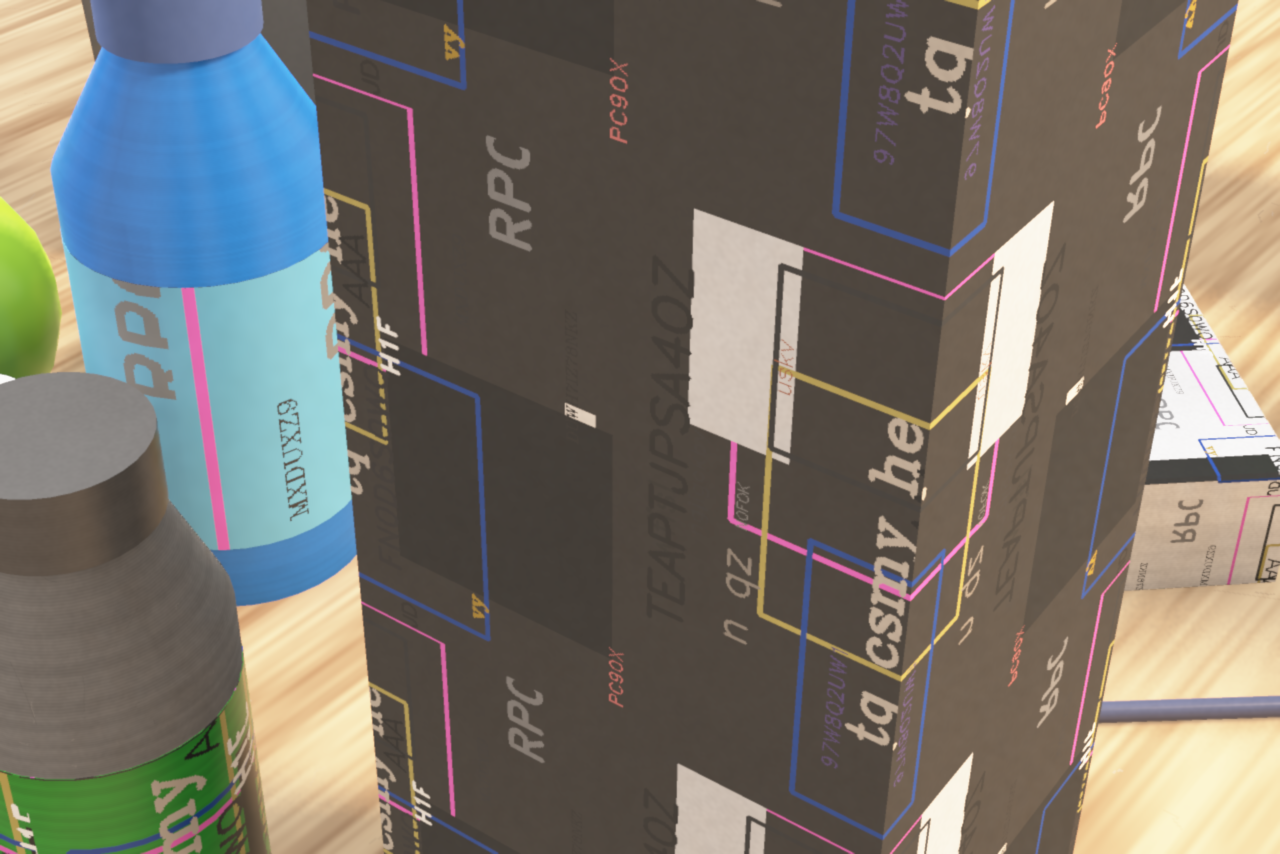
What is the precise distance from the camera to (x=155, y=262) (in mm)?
367

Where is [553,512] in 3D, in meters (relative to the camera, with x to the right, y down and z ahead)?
(-0.010, 0.010, 0.229)

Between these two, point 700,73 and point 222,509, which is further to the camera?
point 222,509

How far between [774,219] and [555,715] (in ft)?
0.273

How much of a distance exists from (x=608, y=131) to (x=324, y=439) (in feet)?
0.713

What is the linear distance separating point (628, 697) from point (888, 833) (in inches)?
1.36

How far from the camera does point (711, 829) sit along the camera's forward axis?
24.0 centimetres

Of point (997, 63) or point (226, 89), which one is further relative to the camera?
point (226, 89)

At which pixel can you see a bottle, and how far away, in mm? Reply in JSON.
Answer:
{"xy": [213, 280], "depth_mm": 370}

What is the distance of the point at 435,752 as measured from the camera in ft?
0.878

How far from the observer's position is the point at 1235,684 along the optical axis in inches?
15.68

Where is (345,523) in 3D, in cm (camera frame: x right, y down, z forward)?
(-6.1, 2.0, 42.0)

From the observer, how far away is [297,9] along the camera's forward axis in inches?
24.96

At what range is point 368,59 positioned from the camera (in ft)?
0.695

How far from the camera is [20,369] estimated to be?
43.3 centimetres

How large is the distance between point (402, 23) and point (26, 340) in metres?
0.251

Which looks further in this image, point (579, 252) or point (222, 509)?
point (222, 509)

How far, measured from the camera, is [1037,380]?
212 millimetres
